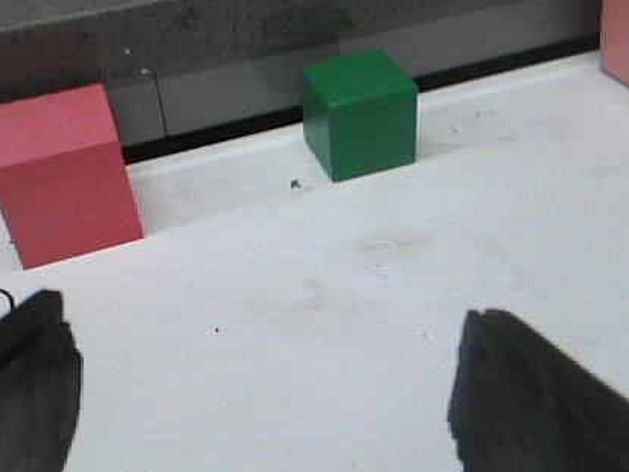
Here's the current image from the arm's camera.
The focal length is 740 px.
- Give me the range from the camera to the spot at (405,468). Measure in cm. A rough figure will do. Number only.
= 27
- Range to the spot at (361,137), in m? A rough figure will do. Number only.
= 0.38
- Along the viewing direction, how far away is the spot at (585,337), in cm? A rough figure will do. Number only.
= 31
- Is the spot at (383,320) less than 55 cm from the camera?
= Yes.
